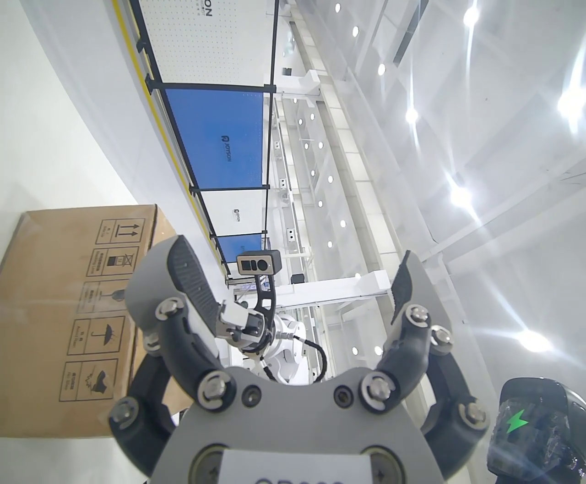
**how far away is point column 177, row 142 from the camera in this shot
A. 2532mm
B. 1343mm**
A.

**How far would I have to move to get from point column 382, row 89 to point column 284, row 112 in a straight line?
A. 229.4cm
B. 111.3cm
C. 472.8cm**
C.

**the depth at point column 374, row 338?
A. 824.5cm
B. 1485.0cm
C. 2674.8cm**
A.

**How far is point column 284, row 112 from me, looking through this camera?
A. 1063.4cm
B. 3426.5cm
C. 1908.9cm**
A.

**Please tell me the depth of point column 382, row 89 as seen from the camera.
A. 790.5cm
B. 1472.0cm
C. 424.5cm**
A.

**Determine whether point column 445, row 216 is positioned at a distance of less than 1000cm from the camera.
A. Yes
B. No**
A.

